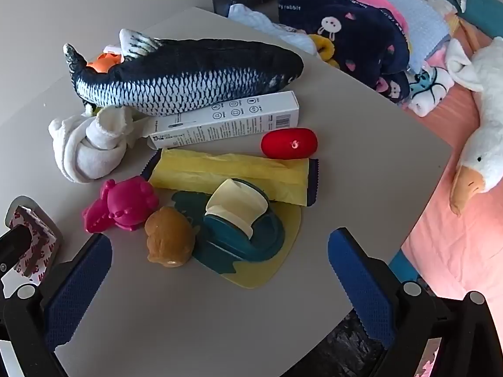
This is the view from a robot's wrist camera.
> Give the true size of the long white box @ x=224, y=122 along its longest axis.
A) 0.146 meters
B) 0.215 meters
A
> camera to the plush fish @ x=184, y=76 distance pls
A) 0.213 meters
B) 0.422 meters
A
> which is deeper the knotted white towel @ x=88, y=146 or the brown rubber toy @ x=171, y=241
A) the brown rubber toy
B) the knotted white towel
B
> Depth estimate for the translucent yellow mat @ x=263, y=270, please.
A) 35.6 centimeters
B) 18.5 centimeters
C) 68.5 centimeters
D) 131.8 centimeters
B
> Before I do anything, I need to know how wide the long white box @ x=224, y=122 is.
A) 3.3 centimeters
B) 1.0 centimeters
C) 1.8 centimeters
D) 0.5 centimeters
A
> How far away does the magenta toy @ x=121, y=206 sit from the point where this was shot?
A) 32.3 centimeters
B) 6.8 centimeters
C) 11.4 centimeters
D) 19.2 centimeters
D
